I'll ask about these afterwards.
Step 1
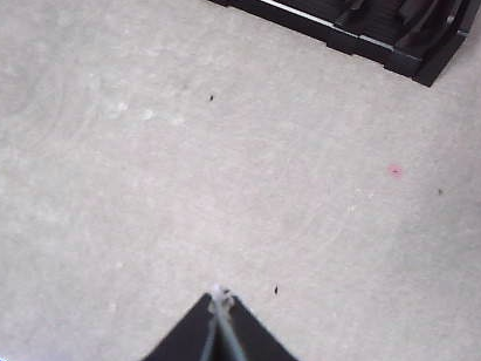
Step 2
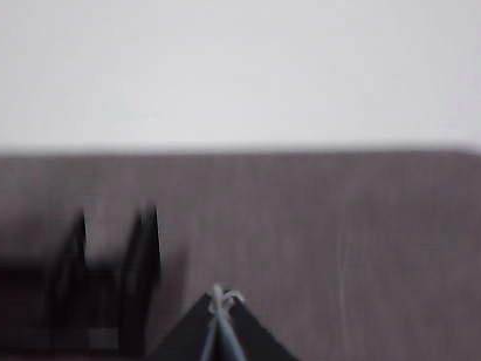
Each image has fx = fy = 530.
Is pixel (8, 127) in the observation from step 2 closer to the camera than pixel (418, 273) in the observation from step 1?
nope

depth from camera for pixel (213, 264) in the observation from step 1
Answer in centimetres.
40.8

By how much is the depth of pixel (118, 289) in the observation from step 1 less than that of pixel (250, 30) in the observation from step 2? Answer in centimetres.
33.3

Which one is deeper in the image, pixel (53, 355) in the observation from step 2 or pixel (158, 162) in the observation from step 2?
pixel (158, 162) in the observation from step 2

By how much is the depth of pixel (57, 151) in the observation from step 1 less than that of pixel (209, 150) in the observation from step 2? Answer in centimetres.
36.2

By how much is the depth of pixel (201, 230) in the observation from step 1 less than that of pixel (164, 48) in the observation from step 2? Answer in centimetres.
32.5

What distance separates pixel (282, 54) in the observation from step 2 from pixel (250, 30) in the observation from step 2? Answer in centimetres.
5.5

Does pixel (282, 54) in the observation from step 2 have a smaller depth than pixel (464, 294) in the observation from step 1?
nope

